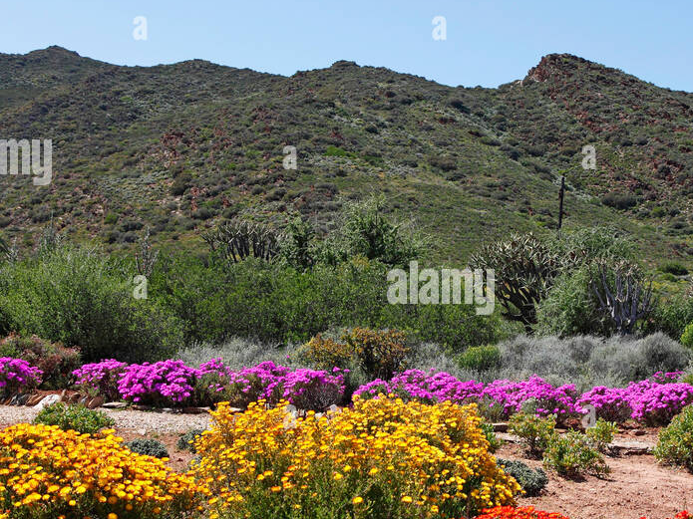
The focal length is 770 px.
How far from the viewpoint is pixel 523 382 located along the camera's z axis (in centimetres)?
1127

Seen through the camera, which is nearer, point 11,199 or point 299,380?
point 299,380

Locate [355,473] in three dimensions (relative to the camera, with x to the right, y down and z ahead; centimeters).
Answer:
(5, 126, 446)

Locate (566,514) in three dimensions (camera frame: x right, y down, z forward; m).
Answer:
(1.88, 2.18, 6.27)

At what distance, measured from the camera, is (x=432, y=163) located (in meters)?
43.9

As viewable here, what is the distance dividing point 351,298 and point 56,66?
6142cm

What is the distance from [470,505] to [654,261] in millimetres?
30933

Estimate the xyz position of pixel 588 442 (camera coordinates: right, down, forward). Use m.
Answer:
(2.83, 2.14, 8.61)

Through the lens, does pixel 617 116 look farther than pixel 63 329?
Yes

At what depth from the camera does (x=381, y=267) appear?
18101 mm

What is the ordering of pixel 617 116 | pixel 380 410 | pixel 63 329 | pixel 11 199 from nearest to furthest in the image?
1. pixel 380 410
2. pixel 63 329
3. pixel 11 199
4. pixel 617 116

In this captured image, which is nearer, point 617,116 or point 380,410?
point 380,410

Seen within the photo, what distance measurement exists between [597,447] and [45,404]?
7152 mm

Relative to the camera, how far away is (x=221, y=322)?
16.3m

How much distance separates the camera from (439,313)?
1569 centimetres

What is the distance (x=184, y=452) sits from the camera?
847 cm

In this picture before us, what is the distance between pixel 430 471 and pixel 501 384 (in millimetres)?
5949

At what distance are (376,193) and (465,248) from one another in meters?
6.83

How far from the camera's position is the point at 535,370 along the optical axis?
44.1 feet

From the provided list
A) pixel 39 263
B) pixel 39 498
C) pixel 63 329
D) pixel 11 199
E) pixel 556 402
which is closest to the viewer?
pixel 39 498

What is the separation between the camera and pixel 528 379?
1139cm

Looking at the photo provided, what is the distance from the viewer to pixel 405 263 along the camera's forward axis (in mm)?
23147

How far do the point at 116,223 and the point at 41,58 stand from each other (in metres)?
41.7
